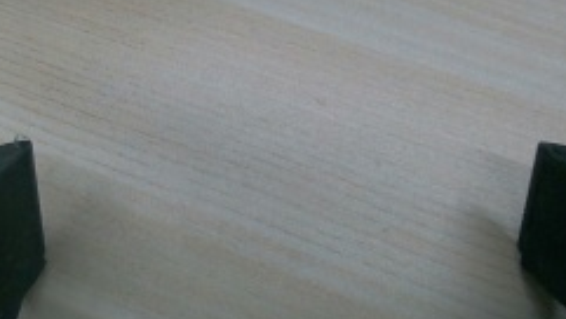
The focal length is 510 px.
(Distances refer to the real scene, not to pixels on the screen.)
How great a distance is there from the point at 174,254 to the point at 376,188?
4.2 centimetres

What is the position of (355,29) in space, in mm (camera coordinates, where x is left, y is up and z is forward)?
(-17, 31, 123)

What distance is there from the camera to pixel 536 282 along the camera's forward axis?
10.1 centimetres

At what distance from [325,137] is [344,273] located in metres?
0.03

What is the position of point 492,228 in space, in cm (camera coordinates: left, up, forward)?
(-4.0, -1.3, 10.5)

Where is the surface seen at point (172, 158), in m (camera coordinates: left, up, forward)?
(0.023, 0.000, 0.105)

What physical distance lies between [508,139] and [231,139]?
0.06 m

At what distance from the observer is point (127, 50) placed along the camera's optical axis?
11.5 cm

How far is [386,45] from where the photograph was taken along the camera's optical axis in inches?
4.78

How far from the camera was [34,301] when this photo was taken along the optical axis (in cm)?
9.1

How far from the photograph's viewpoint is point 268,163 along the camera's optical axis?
0.11m

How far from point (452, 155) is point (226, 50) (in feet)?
0.18

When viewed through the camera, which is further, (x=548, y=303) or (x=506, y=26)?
(x=506, y=26)

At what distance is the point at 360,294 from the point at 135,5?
0.274 ft

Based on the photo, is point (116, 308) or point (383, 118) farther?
point (383, 118)

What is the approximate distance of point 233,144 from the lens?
108mm

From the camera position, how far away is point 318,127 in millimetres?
111

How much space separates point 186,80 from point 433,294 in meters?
0.07

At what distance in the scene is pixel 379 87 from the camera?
0.12 metres

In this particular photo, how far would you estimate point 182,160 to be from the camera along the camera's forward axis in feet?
0.34
